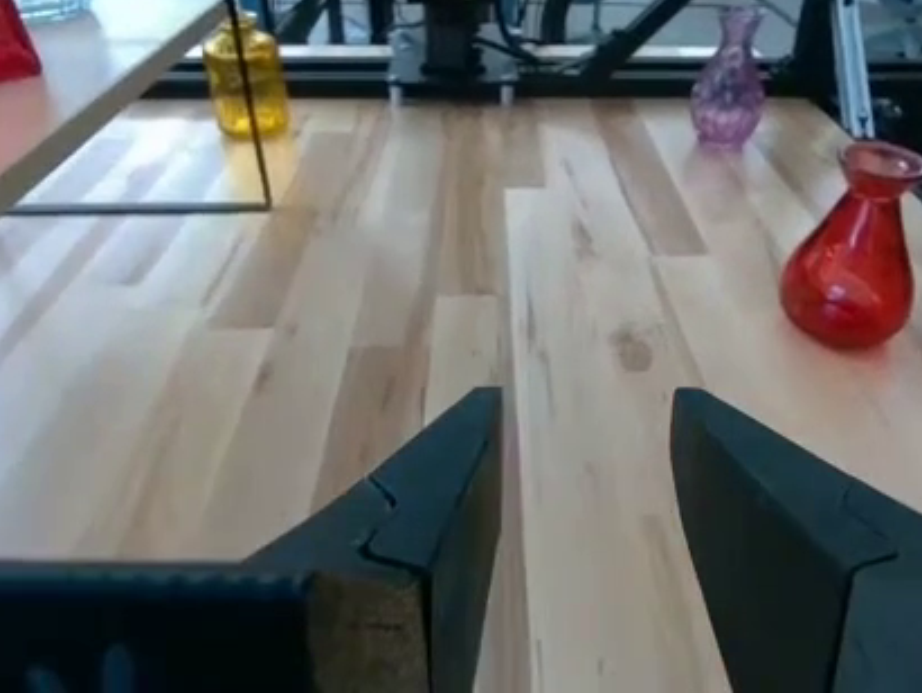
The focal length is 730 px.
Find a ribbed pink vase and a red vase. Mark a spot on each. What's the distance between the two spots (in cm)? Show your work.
Ribbed pink vase: at (729, 95), depth ≈ 60.3 cm
Red vase: at (848, 289), depth ≈ 37.8 cm
Difference in the image plane ≈ 16.2 cm
Depth difference = 60.3 − 37.8 = 22.5 cm
Straight-line distance = √(difference in the image plane² + depth difference²) = √(16.2² + 22.5²) = 27.7 cm
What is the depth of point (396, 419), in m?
0.348
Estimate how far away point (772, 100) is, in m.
0.739
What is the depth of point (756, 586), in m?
0.077
